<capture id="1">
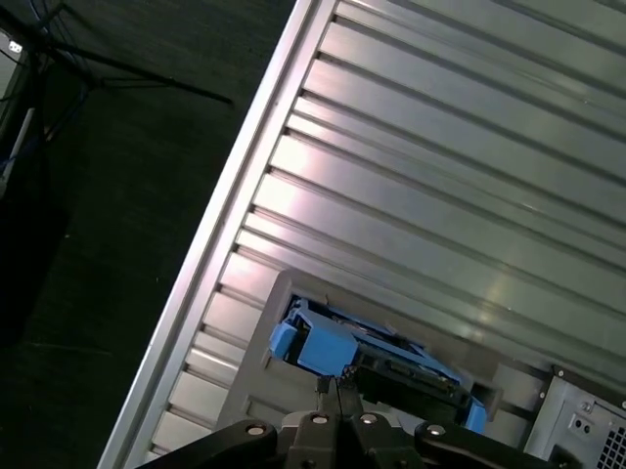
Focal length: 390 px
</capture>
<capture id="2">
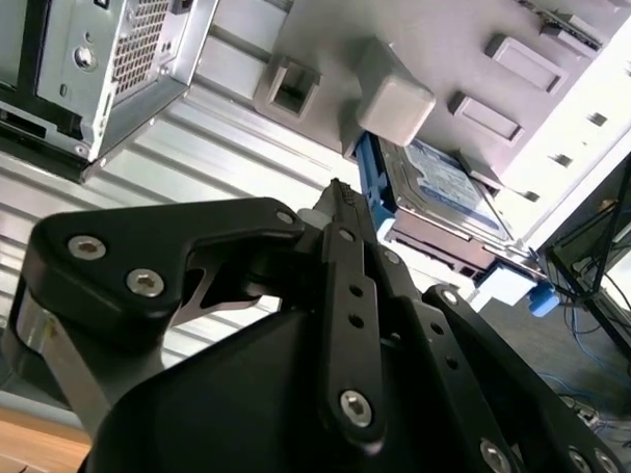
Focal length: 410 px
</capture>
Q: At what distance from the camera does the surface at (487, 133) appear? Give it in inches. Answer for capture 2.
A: 12.6 inches
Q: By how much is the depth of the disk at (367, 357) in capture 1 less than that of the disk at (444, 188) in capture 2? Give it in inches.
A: 2.2 inches
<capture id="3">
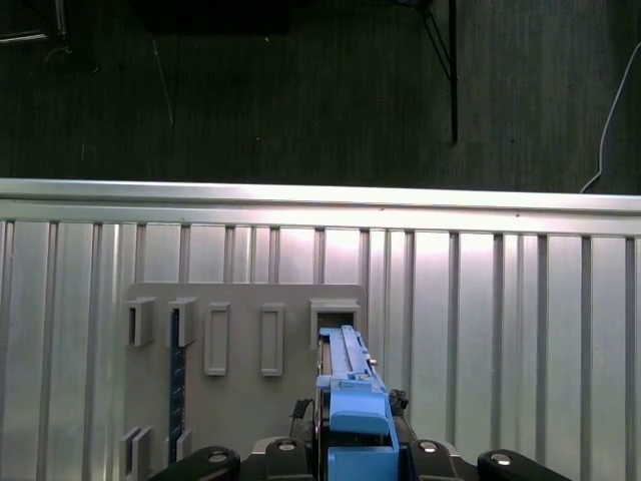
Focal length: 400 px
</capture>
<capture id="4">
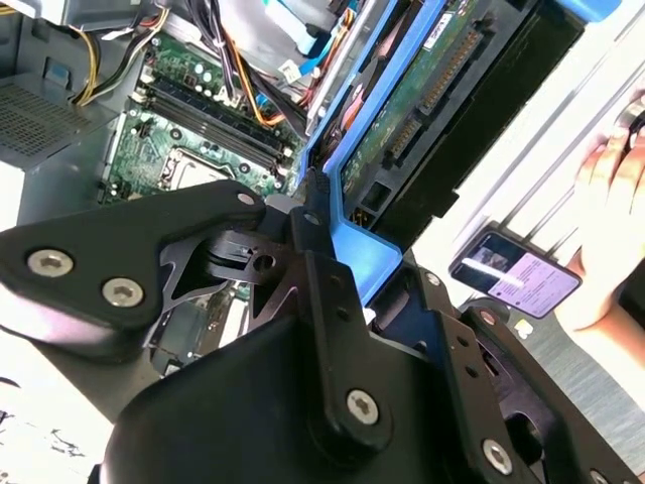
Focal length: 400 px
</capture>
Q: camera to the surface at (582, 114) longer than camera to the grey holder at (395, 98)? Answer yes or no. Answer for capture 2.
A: yes
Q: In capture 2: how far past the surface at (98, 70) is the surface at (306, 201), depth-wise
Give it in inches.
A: 8.6 inches
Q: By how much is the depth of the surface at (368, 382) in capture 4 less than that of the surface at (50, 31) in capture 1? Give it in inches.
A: 41.2 inches
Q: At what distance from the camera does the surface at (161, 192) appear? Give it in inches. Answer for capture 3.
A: 13.5 inches
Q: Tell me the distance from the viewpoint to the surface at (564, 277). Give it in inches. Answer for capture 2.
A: 45.2 inches
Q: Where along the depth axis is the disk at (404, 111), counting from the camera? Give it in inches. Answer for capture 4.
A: 4.6 inches
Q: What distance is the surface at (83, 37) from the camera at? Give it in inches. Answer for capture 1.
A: 45.2 inches
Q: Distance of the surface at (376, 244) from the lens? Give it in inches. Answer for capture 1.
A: 14.0 inches
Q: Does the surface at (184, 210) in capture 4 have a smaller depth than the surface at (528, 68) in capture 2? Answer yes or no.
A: yes
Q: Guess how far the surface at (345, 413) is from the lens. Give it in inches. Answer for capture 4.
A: 2.4 inches
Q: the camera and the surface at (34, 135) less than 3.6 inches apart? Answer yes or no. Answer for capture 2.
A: no
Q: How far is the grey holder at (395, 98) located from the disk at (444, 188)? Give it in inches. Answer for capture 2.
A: 3.6 inches
